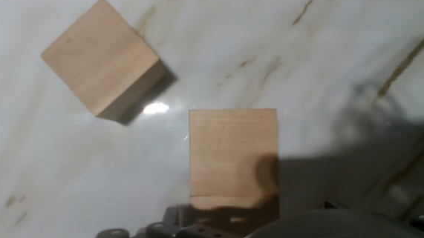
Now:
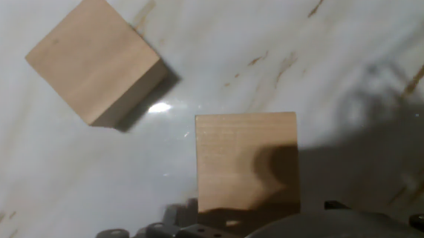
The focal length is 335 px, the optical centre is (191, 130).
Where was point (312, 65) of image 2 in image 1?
[296, 69]
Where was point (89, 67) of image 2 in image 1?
[97, 65]
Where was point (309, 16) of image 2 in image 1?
[293, 24]
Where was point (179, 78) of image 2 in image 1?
[176, 78]
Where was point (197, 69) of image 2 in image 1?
[193, 70]
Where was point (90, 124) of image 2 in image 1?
[96, 115]
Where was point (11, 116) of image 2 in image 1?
[23, 108]
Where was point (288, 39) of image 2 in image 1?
[275, 45]
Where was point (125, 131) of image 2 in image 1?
[126, 125]
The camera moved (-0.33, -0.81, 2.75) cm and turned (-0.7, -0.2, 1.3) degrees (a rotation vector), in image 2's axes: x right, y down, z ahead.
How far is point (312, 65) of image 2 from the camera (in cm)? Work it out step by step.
Same point in image 1: (296, 69)
Lens distortion: small
Corrected for the turn = (296, 69) rotated by (0.7, 0.2, -1.3) degrees = (296, 62)
Parallax in x = 296 − 312 = -16 px
Pixels from centre = 296 − 191 = 105 px
Depth = (focal length × move right − pixels from centre × move ahead) ÷ parallax = (335 × (-0.33) − 105 × 2.75) ÷ (-16) = (-110.55 − 288.75) ÷ (-16) = -399.3 ÷ (-16) = 25.0 cm
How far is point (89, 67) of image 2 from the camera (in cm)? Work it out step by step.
Same point in image 1: (97, 65)
Lens distortion: small
Corrected for the turn = (97, 65) rotated by (0.7, 0.2, -1.3) degrees = (97, 63)
Parallax in x = 97 − 89 = 8 px, too small to triangulate
Depth ≈ 20.1 cm
